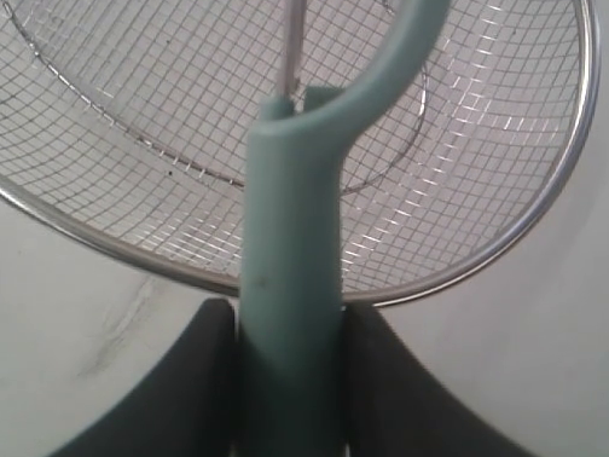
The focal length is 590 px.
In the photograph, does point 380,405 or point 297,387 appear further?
point 297,387

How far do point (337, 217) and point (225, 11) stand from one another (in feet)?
0.62

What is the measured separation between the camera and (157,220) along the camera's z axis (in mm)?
259

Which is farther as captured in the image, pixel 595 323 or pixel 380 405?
pixel 595 323

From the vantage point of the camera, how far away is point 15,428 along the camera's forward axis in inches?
9.87

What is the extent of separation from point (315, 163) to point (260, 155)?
0.01 m

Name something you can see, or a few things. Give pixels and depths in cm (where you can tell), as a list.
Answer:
- peeler (294, 289): 10.3 cm
- wire mesh basket (82, 84)

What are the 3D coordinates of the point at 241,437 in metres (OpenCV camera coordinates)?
(-0.011, 0.036, 0.106)

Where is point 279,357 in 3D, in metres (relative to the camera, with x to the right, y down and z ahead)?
(-0.004, 0.022, 0.103)

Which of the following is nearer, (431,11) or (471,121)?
(431,11)

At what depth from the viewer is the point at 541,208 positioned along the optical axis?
21.1 centimetres

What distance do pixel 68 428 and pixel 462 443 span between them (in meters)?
0.22

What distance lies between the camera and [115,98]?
0.844 feet

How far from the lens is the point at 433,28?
0.10 metres

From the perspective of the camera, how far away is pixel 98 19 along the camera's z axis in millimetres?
259

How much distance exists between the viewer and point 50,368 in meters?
0.25

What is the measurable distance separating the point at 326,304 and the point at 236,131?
169 mm

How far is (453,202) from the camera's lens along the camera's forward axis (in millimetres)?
272
